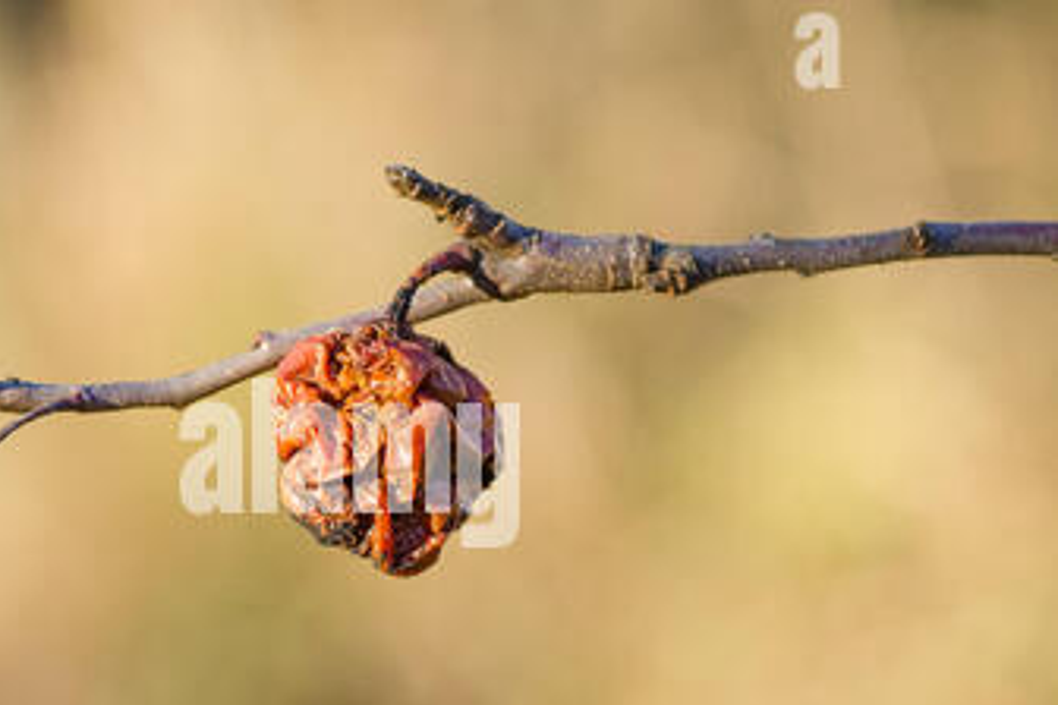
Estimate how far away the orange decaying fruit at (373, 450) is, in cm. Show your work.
Opposite edges: (386, 323), (386, 574)
True size ≈ 3.7 cm
Size in pixels = 574 - 323 = 251 px
Focal length ≈ 6400 px
Depth = focal length × true size / size in pixels = 6400 × 3.7 / 251 = 94.3 cm
